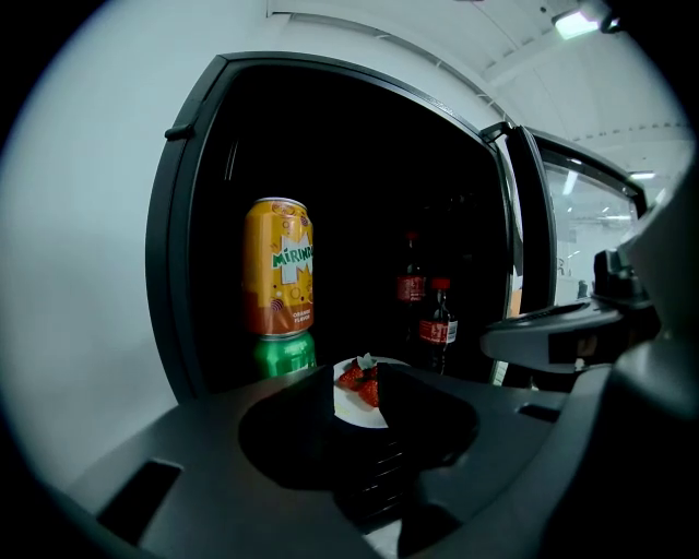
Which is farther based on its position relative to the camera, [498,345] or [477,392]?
[498,345]

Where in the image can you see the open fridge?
(185,274)

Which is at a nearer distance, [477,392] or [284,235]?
[477,392]

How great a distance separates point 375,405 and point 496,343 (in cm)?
14.9

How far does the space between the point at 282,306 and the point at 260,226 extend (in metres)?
0.063

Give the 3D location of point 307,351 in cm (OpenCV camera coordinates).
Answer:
(-4.0, 6.5, 14.1)

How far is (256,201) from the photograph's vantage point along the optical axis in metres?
0.118

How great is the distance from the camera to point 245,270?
11.5 centimetres

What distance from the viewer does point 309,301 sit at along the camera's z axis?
14.3cm

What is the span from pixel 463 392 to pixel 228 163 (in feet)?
0.609

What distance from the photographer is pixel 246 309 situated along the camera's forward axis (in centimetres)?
11.7

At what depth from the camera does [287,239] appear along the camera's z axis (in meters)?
0.119

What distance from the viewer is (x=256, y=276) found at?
11.4cm

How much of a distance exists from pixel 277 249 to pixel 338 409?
0.612 ft

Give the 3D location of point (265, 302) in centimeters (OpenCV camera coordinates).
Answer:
(-6.5, 1.7, 11.6)

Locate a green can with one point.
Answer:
(284, 355)

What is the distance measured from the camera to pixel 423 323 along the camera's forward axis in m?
0.228

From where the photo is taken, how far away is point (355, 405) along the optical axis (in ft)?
0.565

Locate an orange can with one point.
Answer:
(280,268)
